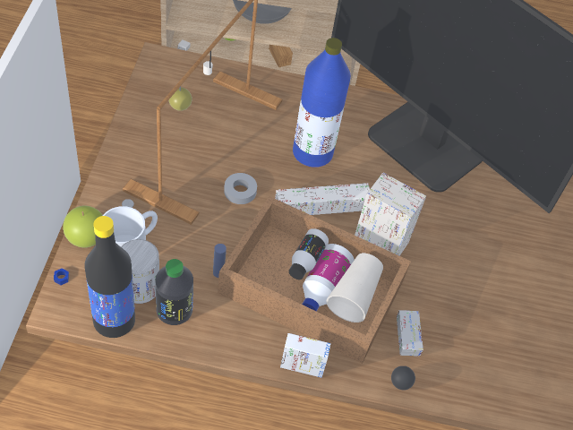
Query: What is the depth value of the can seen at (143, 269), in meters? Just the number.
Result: 1.55
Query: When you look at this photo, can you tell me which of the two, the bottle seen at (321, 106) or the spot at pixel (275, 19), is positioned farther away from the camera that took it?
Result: spot at pixel (275, 19)
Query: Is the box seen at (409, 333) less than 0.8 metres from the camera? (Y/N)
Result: N
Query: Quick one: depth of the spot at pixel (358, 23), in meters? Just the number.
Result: 1.88
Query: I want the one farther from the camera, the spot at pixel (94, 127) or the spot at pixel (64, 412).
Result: spot at pixel (94, 127)
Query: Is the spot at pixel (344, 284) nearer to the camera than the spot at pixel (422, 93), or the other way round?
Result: spot at pixel (344, 284)
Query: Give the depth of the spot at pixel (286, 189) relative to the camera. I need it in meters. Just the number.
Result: 1.77
